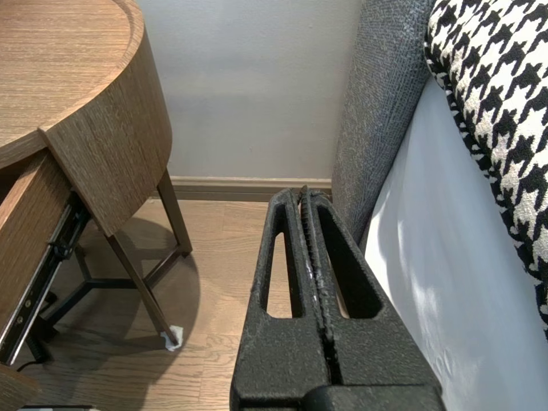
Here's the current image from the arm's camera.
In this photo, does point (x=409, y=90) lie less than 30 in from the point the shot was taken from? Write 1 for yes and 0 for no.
1

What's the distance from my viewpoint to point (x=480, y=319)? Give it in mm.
Close to 243 mm.

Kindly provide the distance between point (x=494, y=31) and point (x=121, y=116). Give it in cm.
I'd say 29.6 cm.

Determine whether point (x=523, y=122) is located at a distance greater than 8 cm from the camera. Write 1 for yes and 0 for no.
1

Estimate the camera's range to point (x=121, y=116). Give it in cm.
Depth: 34.2 cm.

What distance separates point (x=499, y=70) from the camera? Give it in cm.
Somewhere near 17.5 cm.

